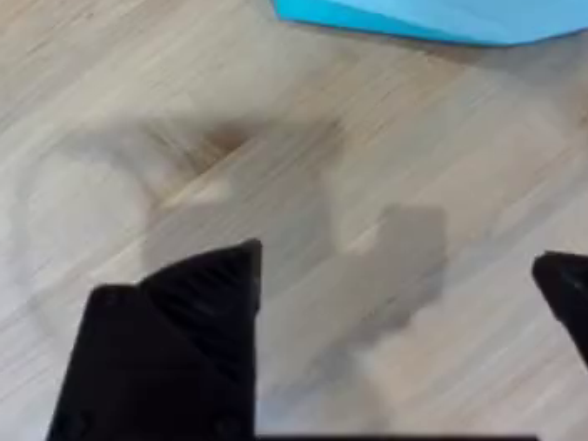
Tell me how far into the scene the point at [386, 353] sits, measured from the camera. Answer: About 400 mm
Please give distance of the point at [7, 403] from the point at [386, 353]. Answer: About 239 mm
Tell me how far it is between the point at [498, 344] and the point at [167, 60]. Answer: About 283 mm
What is the Euclidean distance between the point at [296, 306] and the point at [435, 132]? Answer: About 145 mm
Is the point at [498, 344] more distant from the camera than 800 mm? Answer: Nope
What's the camera depth reading for the point at [7, 403]? Answer: About 362 mm
Could you estimate how far the point at [296, 306] is from the camera? Answer: About 390 mm
